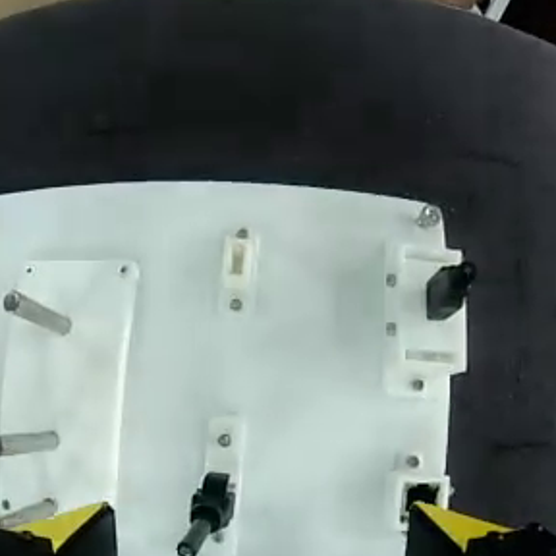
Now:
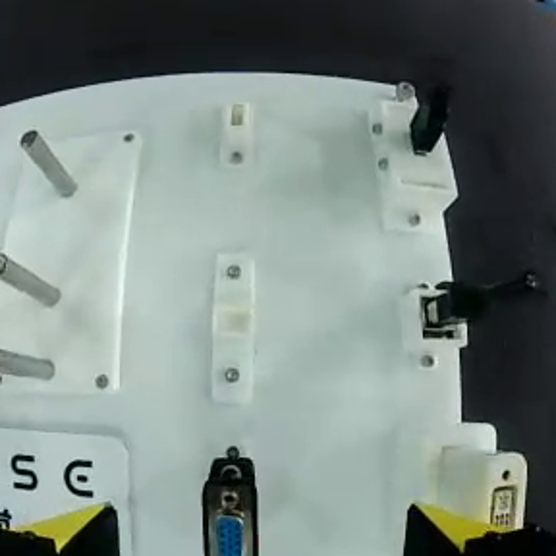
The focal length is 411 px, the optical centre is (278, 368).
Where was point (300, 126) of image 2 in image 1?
[308, 263]
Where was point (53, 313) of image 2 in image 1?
[52, 457]
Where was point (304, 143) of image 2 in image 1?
[310, 286]
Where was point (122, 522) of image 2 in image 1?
out of view
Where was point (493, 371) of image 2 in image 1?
hidden
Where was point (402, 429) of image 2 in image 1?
out of view
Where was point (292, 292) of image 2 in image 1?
[282, 460]
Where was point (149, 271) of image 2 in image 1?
[144, 425]
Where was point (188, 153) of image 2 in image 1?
[186, 292]
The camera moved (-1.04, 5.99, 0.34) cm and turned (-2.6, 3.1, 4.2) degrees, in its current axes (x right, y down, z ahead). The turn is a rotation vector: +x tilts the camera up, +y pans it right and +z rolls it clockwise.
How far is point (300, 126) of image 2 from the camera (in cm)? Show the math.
Match in image 1: (308, 263)
Lens distortion: too large to triangulate
Estimated depth ≈ 16.8 cm
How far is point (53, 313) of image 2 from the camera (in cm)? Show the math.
Match in image 1: (52, 457)
Lens distortion: too large to triangulate
Estimated depth ≈ 14.6 cm
